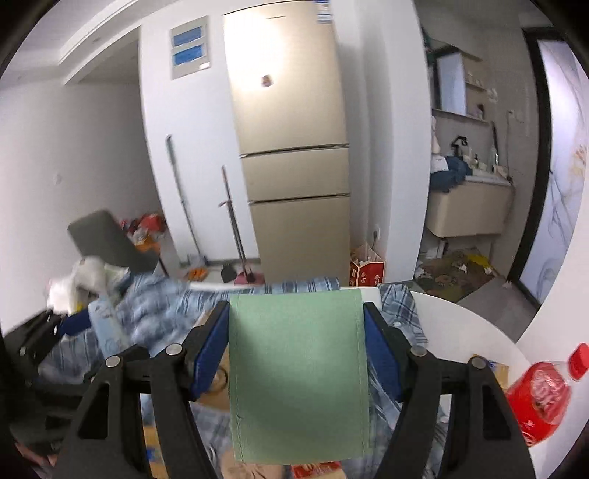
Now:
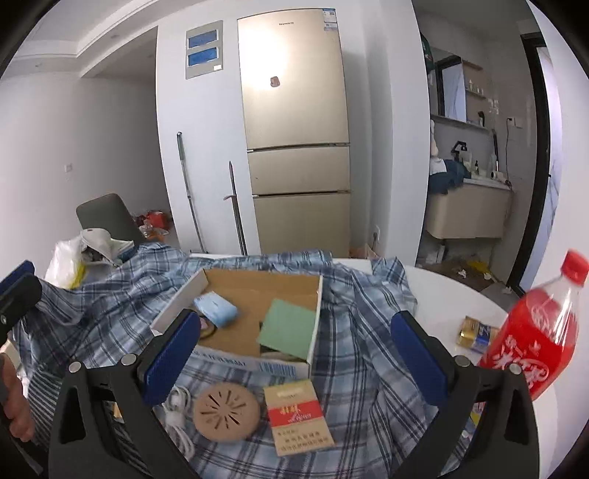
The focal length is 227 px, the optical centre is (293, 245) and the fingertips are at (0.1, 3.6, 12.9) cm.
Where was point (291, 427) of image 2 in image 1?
[312, 477]
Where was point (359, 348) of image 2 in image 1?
[372, 397]
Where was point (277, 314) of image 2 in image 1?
[289, 363]
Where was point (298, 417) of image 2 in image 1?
[318, 470]
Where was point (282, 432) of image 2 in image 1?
out of view
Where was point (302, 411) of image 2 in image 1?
[323, 466]
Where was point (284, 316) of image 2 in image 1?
[297, 366]
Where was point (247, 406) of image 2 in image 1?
[272, 463]
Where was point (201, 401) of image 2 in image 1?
[227, 459]
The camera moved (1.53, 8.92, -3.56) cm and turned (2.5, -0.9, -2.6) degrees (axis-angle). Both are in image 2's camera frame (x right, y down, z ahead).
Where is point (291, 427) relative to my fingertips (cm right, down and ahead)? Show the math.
Match in image 1: (312, 477)
Lens distortion: too large to triangulate
Estimated depth ≈ 17.4 cm
Right of the camera ≈ -0.2 cm
Down from the camera ≈ 18.2 cm
From the fingertips = (right, down, depth) - fingertips = (-0.2, 18.2, 17.4) - (0.1, 3.6, 12.9) = (-0.3, 14.6, 4.5) cm
Is that point where the fingertips would close? no
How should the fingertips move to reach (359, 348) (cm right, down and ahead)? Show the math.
Match in image 1: (372, 397)
Lens distortion: too large to triangulate
Estimated depth ≈ 28.1 cm
Right of the camera ≈ 9.1 cm
Down from the camera ≈ 14.1 cm
From the fingertips = (right, down, depth) - fingertips = (9.1, 14.1, 28.1) - (0.1, 3.6, 12.9) = (9.0, 10.5, 15.2) cm
Is that point where the fingertips would close? no
